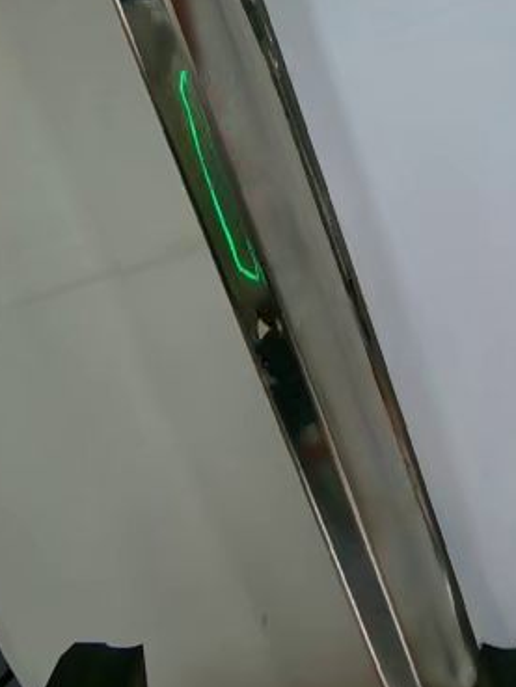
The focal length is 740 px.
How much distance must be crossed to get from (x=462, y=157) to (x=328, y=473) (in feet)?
0.269

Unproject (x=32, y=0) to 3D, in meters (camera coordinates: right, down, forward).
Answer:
(-0.056, -0.085, 0.182)

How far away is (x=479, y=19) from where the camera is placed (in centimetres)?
15.7

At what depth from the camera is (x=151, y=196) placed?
0.195 metres

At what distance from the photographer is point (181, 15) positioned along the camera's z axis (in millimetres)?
148

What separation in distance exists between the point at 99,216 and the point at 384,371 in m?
0.087

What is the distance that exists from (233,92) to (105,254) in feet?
0.217

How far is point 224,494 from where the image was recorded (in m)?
0.227

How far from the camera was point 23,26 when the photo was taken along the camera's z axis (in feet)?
0.608

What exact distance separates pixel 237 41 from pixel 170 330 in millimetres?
82

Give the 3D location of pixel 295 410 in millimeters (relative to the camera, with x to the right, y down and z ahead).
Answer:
(9, 16, 173)

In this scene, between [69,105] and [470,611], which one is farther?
[470,611]

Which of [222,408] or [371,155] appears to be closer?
[371,155]

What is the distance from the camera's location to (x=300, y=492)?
0.723 feet

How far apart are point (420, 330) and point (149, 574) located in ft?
0.408

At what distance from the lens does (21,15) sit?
0.605 feet

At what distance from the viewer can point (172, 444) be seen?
22.4 centimetres

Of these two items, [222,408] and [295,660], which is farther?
[295,660]

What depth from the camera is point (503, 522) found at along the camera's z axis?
7.99 inches

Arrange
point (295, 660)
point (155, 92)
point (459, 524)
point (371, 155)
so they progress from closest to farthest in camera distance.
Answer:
point (155, 92) < point (371, 155) < point (459, 524) < point (295, 660)

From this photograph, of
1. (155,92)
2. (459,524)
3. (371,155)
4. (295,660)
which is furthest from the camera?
(295,660)

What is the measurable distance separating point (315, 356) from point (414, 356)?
33mm

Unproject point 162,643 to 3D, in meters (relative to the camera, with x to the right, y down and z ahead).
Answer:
(-0.032, 0.102, 0.257)
